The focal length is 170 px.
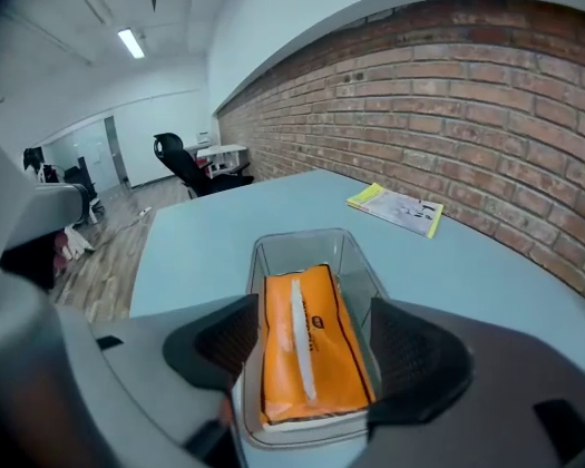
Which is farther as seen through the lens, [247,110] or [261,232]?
[247,110]

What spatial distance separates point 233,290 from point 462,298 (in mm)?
402

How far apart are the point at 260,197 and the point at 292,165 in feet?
2.196

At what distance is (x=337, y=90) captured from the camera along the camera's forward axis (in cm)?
57.7

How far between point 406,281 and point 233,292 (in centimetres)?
30.1

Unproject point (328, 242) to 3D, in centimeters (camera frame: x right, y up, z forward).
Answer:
(5.2, -1.3, 24.4)

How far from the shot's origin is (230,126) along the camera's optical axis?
8.187 feet

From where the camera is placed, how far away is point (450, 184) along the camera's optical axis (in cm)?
36.2

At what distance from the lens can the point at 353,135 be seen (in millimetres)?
611

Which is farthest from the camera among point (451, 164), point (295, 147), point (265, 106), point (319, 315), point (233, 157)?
point (233, 157)

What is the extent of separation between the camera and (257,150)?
65.29 inches

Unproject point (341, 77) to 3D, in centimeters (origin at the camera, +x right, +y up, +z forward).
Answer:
(19.3, 66.8, 52.4)

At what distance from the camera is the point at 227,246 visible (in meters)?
0.380

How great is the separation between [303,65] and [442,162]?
0.873m

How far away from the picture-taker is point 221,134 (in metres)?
3.458

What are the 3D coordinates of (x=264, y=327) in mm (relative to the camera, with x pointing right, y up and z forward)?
(-27, -88, 151)

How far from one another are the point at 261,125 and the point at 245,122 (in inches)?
21.16

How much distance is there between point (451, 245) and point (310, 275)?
1.228 ft

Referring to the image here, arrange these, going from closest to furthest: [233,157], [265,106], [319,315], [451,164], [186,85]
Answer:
[319,315]
[451,164]
[265,106]
[233,157]
[186,85]

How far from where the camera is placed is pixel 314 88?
0.678 m

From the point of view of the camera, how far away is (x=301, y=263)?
260 millimetres

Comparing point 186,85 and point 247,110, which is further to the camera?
point 186,85

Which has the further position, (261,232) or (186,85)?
(186,85)
